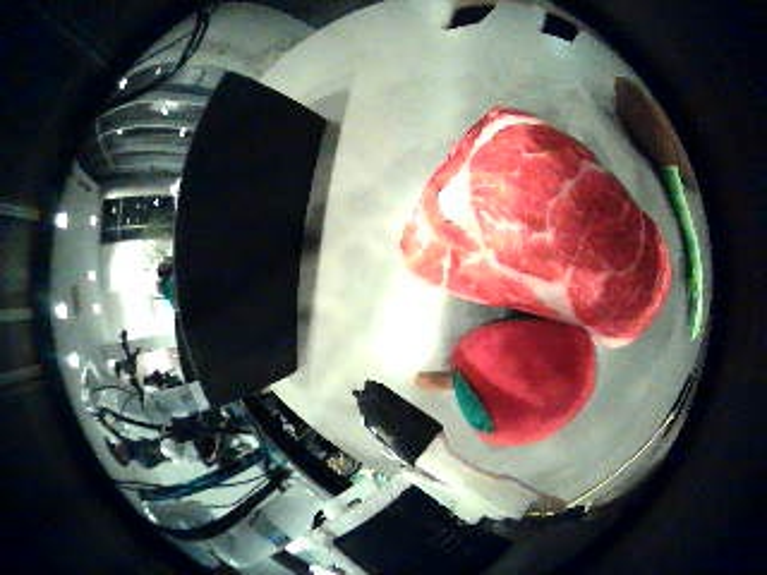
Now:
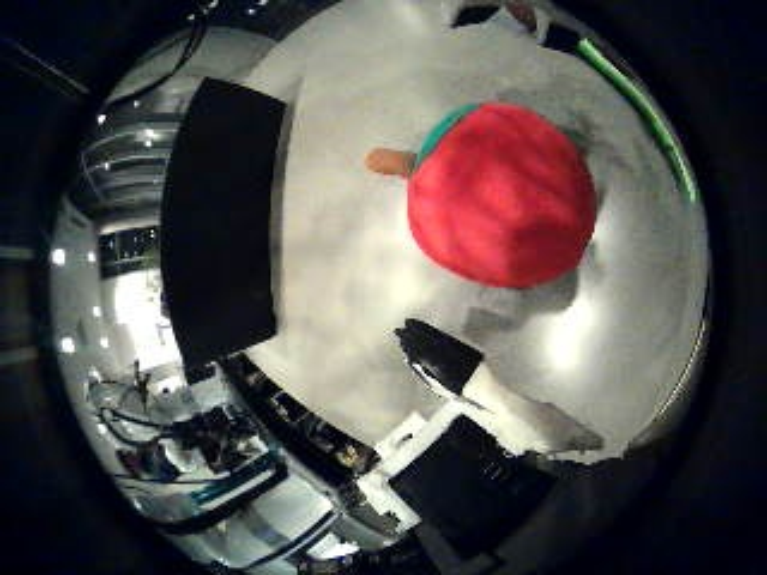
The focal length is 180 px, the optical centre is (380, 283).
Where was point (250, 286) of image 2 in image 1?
[277, 329]
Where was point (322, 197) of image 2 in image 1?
[373, 269]
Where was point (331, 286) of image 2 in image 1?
[371, 357]
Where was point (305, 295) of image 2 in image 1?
[338, 352]
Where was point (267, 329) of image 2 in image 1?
[289, 365]
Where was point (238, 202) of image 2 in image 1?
[268, 243]
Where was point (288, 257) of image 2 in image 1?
[322, 310]
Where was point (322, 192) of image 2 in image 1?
[373, 264]
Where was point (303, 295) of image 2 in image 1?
[335, 351]
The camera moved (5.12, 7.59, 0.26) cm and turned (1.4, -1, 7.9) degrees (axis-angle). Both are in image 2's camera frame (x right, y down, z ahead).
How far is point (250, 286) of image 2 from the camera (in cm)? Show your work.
Same point in image 1: (277, 329)
Lens distortion: too large to triangulate
Estimated depth: about 20.1 cm
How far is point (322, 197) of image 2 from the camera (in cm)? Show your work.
Same point in image 1: (373, 269)
Lens distortion: too large to triangulate
Estimated depth: about 16.0 cm
